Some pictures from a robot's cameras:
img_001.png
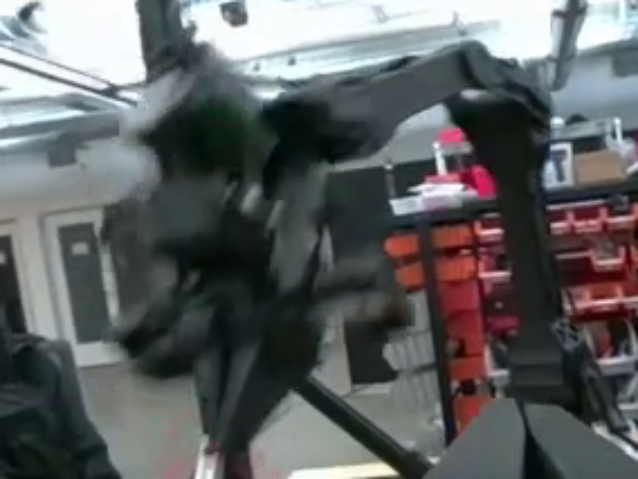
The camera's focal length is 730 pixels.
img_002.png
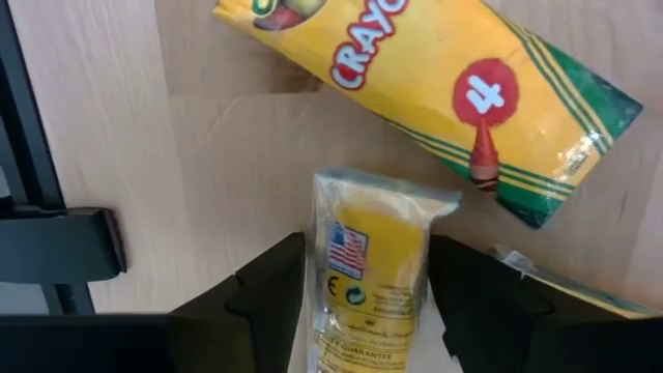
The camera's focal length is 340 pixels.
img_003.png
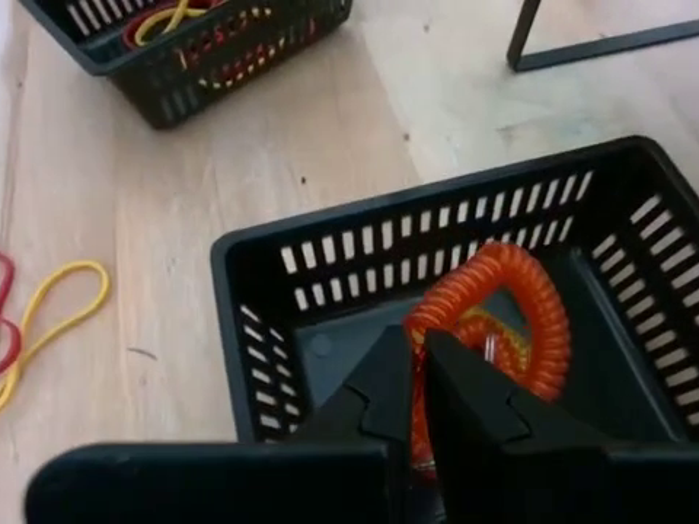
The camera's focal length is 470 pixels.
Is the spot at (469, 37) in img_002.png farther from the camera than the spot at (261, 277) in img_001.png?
Nope
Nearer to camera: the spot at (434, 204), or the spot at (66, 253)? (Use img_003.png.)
The spot at (434, 204)
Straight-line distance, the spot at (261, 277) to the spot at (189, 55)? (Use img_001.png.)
~13cm
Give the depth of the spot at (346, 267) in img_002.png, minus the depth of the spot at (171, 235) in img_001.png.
-32cm
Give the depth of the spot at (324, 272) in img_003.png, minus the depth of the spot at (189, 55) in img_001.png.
-27cm
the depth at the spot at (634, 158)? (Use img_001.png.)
~212cm
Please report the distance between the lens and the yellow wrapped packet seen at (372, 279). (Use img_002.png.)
~8cm
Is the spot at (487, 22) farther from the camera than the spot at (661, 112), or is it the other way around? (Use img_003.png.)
The spot at (487, 22)
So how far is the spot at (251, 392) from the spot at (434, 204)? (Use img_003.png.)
~8cm
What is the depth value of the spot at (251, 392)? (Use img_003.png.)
~13cm
